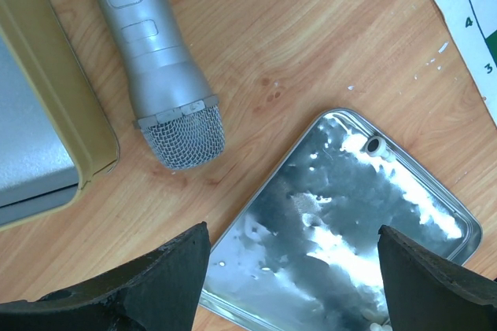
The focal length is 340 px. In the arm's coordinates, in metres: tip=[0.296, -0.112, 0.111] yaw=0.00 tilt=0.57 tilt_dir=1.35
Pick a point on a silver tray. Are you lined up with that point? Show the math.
Silver tray: at (294, 285)
Spot straight below the gripper: (275, 170)
Error right in the picture ≈ 0.016 m
Error up in the picture ≈ -0.102 m
Picture right, in the arm's axes = (cos(yaw), sin(yaw)) = (cos(0.00), sin(0.00)) = (1.000, 0.000)
Picture up, in the arm's axes = (-sin(yaw), cos(yaw)) = (0.000, 1.000)
Move = error right × picture right + error up × picture up = 0.016 × (1.000, 0.000) + (-0.102) × (0.000, 1.000) = (0.016, -0.102) m
Goal = tip + move = (0.296, -0.112) + (0.016, -0.102) = (0.312, -0.214) m
Length of the move = √(0.016² + (-0.102)²) = 0.103 m
Lined up (within 0.02 m)? 0.103 ≥ 0.02, so no
